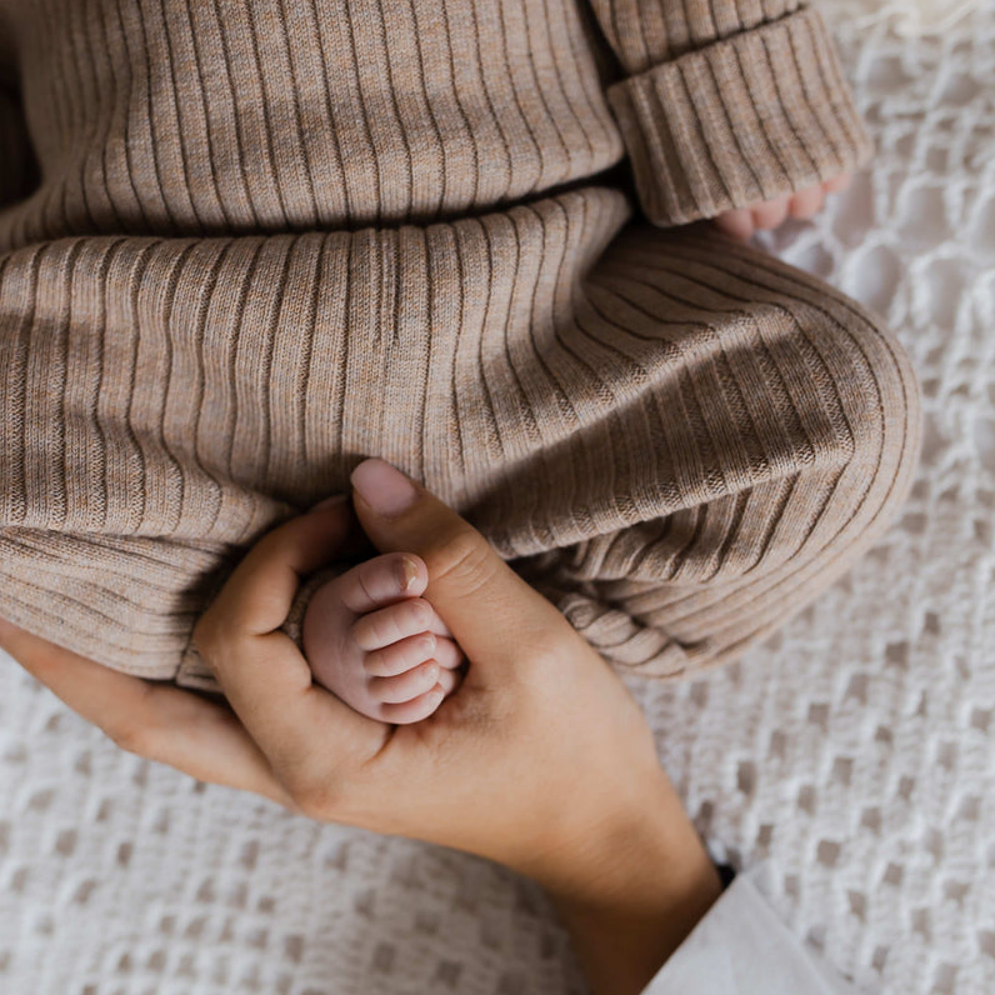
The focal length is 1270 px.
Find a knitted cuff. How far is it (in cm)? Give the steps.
Location: (741, 123)
Edges: (633, 159), (846, 84)
Span in the image = √((846 - 633)² + (159 - 84)²) = 226 px
Actual span ≈ 6.3 cm
Depth = focal length · actual span / span in the image = 1270 · 6.3 / 226 = 35.4 cm
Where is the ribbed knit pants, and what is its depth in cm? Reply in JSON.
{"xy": [415, 365], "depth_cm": 33.0}
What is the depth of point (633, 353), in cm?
33.5
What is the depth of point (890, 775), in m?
0.368
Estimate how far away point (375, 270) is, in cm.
32.7
